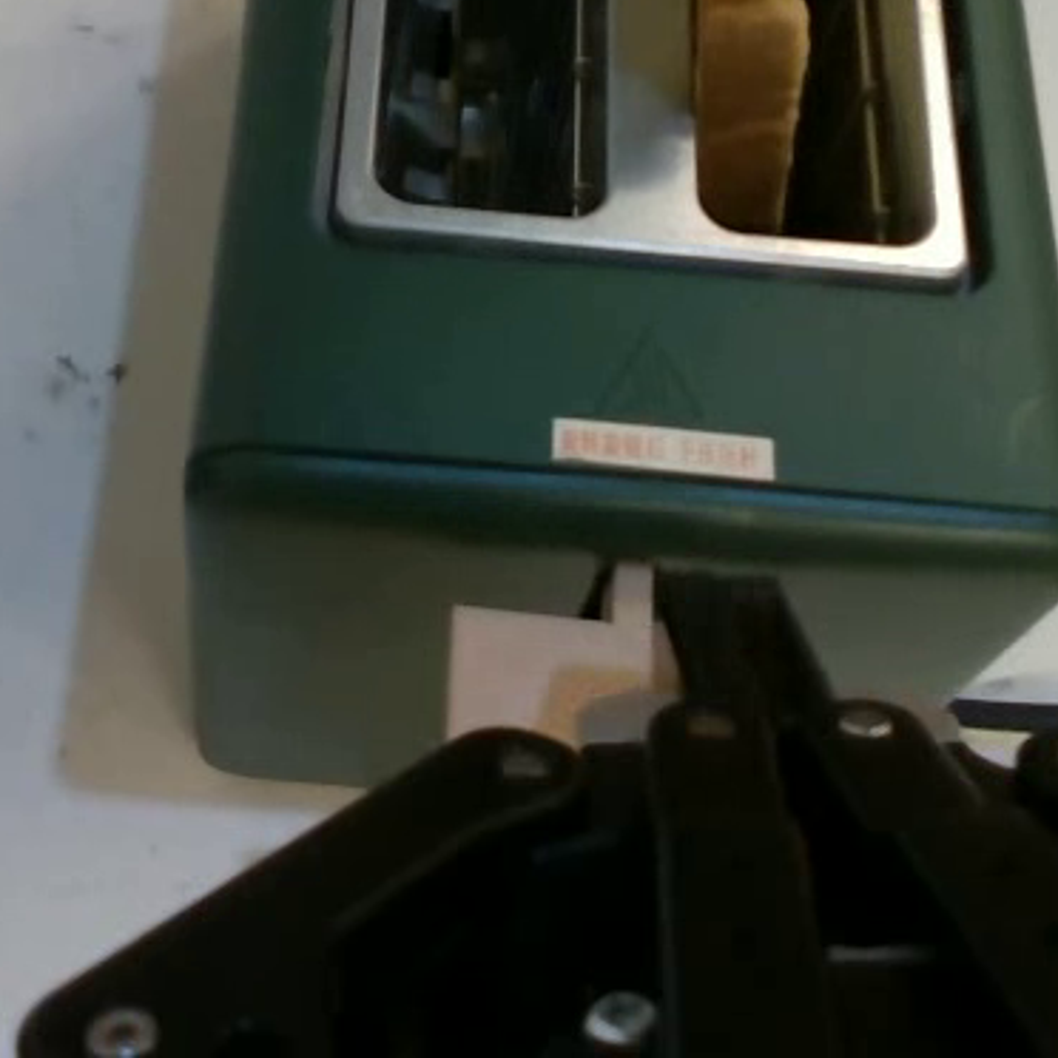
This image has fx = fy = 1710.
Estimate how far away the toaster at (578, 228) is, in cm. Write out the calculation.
Actual span ≈ 12.4 cm
Endpoints: (219, 242), (1049, 211)
Apparent span = √((1049 - 219)² + (242 - 211)²) = 831 px
Distance = focal length · actual span / apparent span = 1710 · 12.4 / 831 = 25.5 cm
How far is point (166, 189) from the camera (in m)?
0.436
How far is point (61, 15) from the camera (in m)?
0.458
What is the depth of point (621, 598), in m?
0.238
